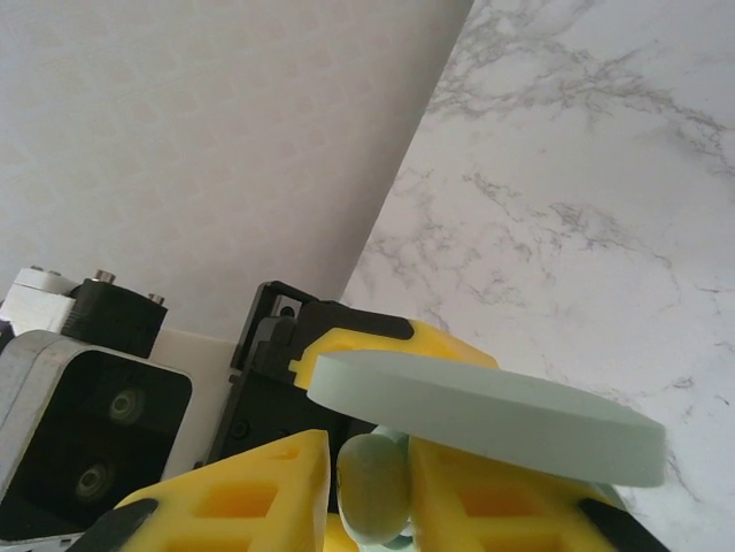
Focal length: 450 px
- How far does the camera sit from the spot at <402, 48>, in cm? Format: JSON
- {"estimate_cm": 68.6}
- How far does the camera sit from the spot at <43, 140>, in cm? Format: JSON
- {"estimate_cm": 50.1}
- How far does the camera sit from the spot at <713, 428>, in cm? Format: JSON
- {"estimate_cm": 30.7}
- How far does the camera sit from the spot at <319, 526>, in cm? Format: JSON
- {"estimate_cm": 8.1}
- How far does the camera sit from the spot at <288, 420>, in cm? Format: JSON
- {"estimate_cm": 15.2}
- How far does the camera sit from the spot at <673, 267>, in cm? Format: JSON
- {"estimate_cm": 35.1}
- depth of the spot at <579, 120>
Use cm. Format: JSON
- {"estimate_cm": 45.4}
